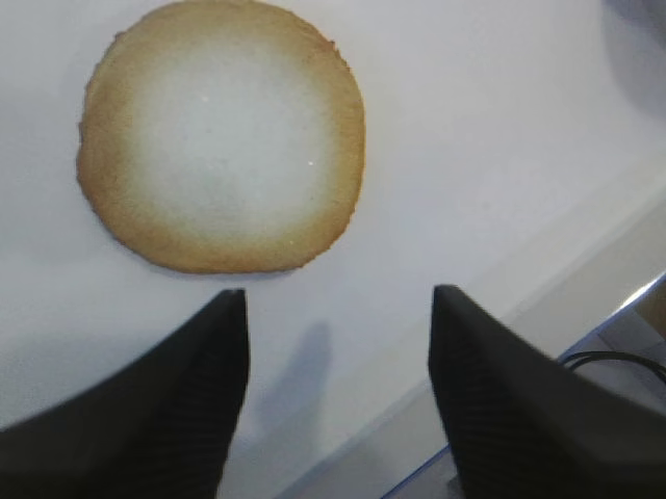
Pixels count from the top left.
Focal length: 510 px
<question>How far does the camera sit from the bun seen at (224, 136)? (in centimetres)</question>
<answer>That's 17.2 cm.</answer>
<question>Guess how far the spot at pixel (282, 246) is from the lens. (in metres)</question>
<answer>Around 0.183 m.</answer>
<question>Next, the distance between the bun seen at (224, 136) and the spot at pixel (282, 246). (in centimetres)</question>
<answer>I'd say 4.3 cm.</answer>
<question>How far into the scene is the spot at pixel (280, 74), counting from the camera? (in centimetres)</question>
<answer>The depth is 17.0 cm.</answer>
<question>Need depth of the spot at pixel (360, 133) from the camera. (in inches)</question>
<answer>7.0 in or so.</answer>
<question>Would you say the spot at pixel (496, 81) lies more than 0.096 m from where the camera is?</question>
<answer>Yes.</answer>
